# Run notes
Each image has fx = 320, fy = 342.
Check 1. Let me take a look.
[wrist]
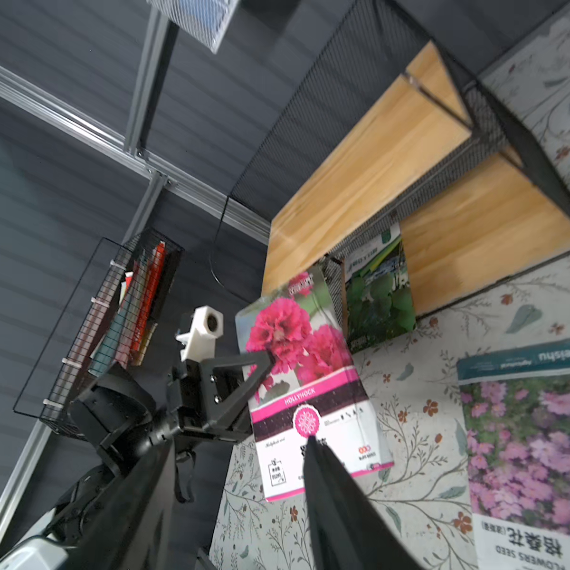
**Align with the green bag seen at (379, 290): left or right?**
right

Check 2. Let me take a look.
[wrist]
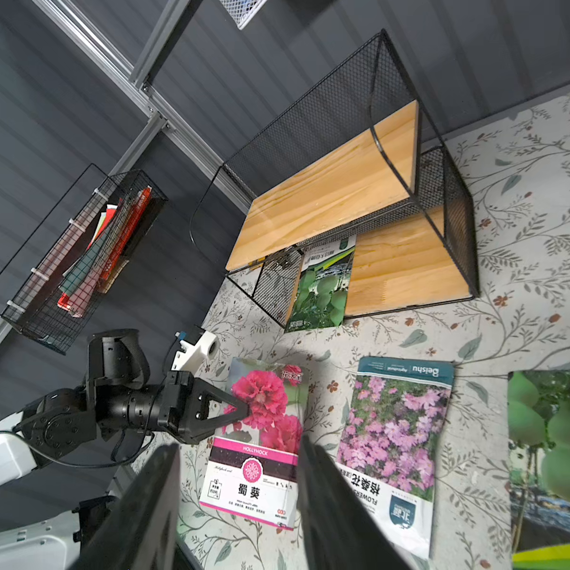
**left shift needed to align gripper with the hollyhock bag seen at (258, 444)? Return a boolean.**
false

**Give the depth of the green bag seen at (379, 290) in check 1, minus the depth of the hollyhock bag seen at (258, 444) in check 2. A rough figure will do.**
8 centimeters

